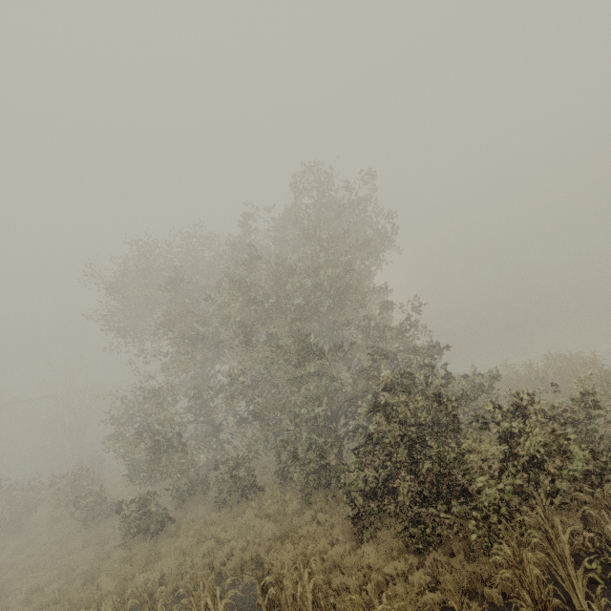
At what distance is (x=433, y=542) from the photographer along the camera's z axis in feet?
25.5

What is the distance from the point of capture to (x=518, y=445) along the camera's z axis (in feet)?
23.7

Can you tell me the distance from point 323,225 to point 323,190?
9.02 feet

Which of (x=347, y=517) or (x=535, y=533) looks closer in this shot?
(x=535, y=533)

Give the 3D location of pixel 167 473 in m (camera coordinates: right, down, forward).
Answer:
(-6.84, 8.30, 15.14)

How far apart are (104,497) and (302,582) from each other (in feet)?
59.9

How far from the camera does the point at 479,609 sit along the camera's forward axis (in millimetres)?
6320

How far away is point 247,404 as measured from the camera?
15.5 meters

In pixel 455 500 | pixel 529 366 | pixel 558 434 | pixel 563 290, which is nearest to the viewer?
pixel 558 434

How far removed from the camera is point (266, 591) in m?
7.02

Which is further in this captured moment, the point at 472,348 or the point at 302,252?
the point at 472,348

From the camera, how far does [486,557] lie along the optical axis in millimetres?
7406

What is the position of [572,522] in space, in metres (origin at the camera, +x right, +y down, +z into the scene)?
(6.22, 5.06, 7.12)

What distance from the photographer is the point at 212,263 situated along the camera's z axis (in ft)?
65.8

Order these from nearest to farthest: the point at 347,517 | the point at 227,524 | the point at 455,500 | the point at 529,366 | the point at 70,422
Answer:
the point at 455,500, the point at 347,517, the point at 227,524, the point at 529,366, the point at 70,422

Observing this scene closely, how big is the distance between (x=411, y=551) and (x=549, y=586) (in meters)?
4.41

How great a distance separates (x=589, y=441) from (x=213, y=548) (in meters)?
13.1

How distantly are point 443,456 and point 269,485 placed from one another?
1018cm

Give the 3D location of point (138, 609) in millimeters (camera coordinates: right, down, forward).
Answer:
(-5385, 9829, 9875)

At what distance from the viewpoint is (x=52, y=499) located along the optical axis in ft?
70.1

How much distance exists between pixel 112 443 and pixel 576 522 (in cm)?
2202

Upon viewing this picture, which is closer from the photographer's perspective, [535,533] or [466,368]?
[535,533]
